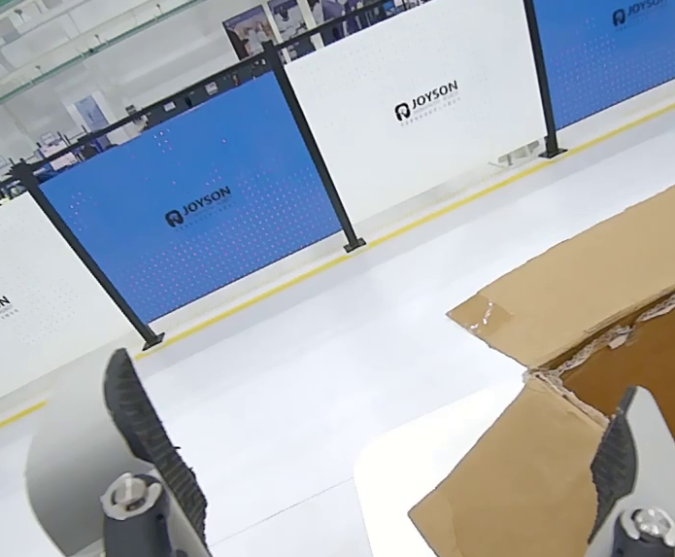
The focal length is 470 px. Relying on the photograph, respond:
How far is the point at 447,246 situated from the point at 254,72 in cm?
137.9

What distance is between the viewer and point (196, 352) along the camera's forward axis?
2604 mm

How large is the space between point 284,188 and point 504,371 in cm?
181.0

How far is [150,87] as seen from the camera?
8.991 metres

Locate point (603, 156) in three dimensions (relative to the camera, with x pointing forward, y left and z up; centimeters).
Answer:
(268.1, -153.1, 71.4)

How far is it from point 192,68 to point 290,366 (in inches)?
328.21

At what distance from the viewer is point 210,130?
8.902ft

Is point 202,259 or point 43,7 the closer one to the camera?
point 202,259

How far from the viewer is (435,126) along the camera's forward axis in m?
2.854

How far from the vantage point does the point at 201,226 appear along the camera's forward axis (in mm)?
2860

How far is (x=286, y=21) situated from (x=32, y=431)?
8.375 meters

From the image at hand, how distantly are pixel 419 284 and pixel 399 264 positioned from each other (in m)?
0.296

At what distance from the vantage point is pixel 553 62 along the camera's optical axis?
284.4 centimetres

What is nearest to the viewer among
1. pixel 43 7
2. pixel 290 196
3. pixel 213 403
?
pixel 213 403

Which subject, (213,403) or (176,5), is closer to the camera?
(213,403)

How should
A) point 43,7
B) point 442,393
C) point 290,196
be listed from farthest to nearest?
point 43,7, point 290,196, point 442,393

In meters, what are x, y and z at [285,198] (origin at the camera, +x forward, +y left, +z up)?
(2.868, 0.298, 0.451)

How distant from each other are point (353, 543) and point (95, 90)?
9595 mm

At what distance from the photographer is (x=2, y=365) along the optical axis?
2.970 meters

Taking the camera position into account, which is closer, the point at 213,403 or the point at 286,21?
the point at 213,403

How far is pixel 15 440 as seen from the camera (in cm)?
260.7

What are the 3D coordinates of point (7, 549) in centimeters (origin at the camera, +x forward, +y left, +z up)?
(178.4, 135.5, -108.1)

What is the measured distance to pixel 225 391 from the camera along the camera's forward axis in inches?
83.37
